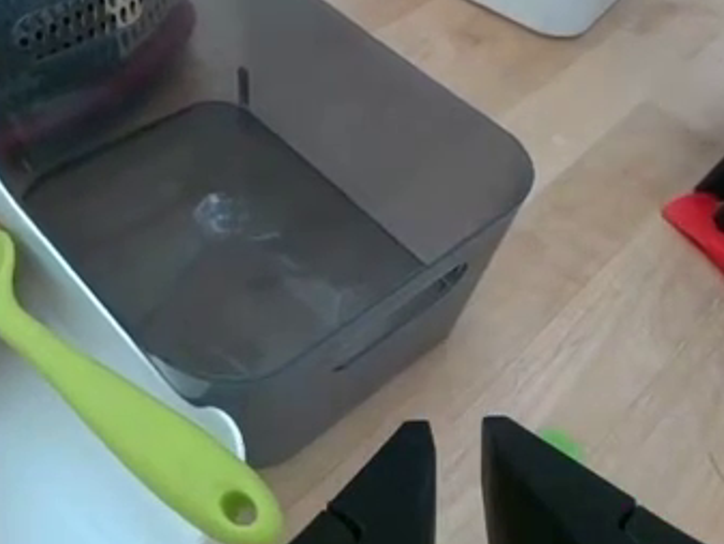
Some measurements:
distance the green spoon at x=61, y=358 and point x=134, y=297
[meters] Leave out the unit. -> 0.104
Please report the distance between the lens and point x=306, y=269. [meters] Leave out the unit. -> 0.296
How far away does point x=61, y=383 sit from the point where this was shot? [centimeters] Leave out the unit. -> 17.2
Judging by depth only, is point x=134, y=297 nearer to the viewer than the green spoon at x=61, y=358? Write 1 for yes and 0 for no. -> 0
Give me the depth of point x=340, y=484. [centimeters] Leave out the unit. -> 23.9
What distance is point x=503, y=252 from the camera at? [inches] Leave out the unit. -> 12.2
